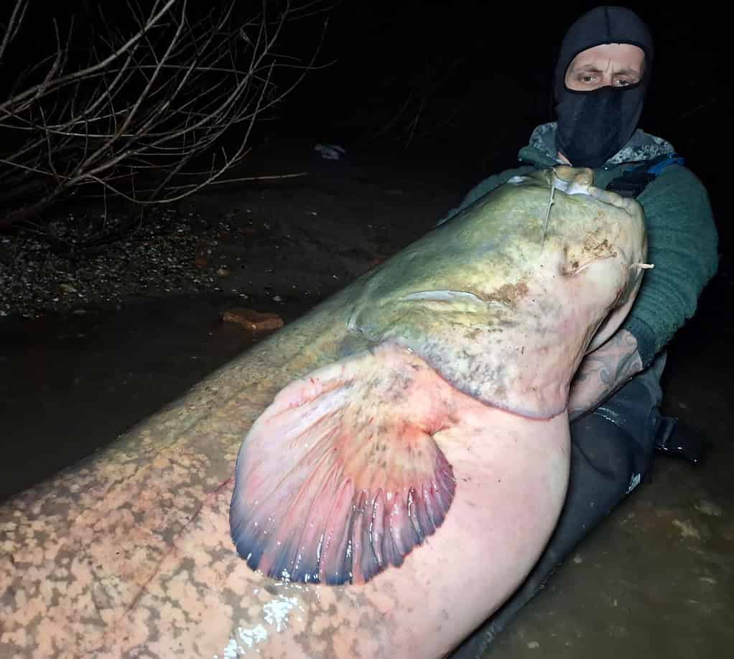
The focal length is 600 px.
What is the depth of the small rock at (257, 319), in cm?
343.6
